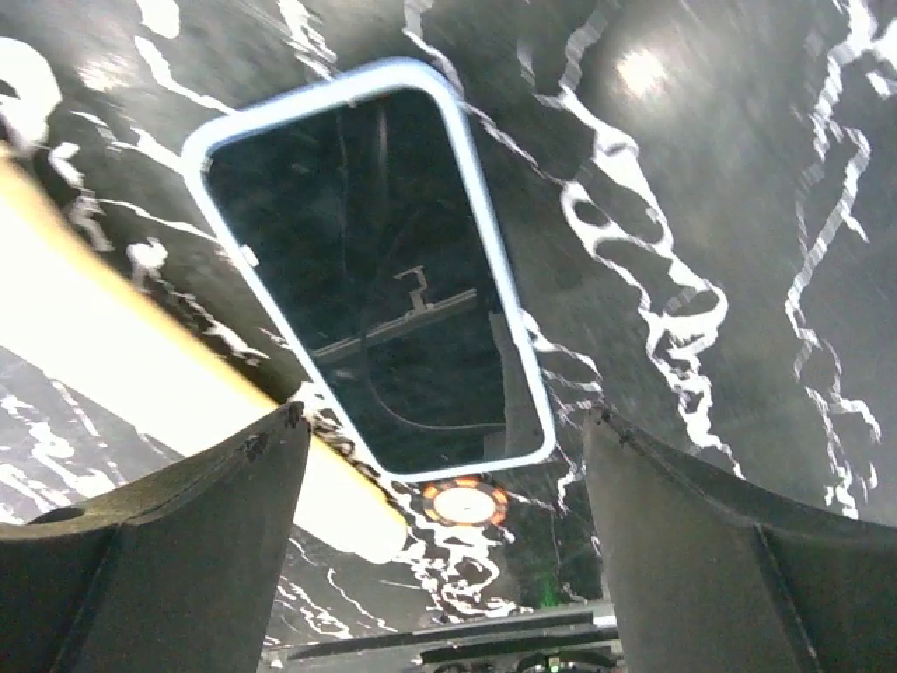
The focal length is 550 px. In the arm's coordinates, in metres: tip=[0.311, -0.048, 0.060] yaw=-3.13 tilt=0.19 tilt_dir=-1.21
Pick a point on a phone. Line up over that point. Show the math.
Phone: at (341, 192)
Spot straight below the gripper: (454, 312)
Gap right in the picture ~ -0.034 m
Gap up in the picture ~ 0.042 m
Picture right, in the arm's axes = (cos(yaw), sin(yaw)) = (cos(-3.13), sin(-3.13)) = (-1.000, -0.012)
Picture up, in the arm's axes = (-sin(yaw), cos(yaw)) = (0.012, -1.000)
Move = gap right * picture right + gap up * picture up = -0.034 * (-1.000, -0.012) + 0.042 * (0.012, -1.000) = (0.035, -0.042) m
New position = tip + move = (0.311, -0.048) + (0.035, -0.042) = (0.346, -0.090) m
Distance to move = sqrt(0.035**2 + (-0.042)**2) = 0.055 m
Lined up already (within 0.02 m)? 0.055 >= 0.02, so no
